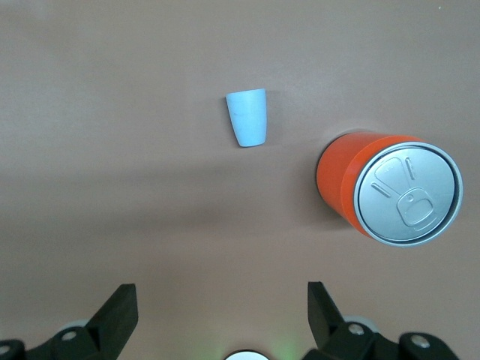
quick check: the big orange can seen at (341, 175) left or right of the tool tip For the big orange can seen at (341, 175), it's right.
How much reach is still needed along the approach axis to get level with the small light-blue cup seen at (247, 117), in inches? 16.0in ahead.
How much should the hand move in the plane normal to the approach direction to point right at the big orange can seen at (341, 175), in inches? The in-plane displacement from the gripper axis to the big orange can seen at (341, 175) amounts to 7.1in right and 1.2in up.
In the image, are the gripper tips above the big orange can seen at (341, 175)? No.
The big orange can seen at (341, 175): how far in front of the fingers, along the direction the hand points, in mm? 325mm forward.
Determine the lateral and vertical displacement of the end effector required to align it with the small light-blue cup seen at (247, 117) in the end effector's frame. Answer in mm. The sideways and vertical offset from the gripper's axis to the small light-blue cup seen at (247, 117) is 25mm right and 135mm up.
